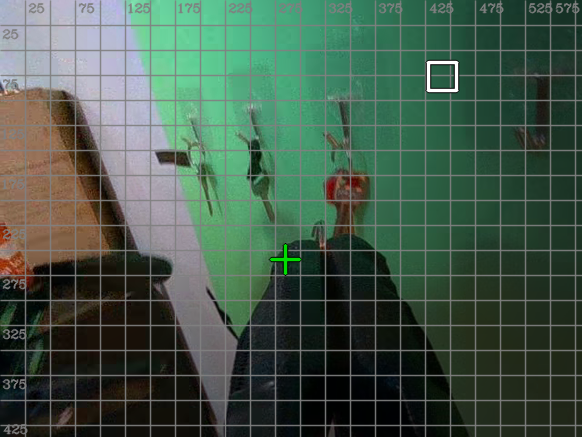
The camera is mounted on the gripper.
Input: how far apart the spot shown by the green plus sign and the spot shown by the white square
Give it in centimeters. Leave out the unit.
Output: 10.4
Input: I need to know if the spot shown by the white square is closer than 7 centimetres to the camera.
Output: No
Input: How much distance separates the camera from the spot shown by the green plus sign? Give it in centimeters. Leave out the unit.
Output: 8.6
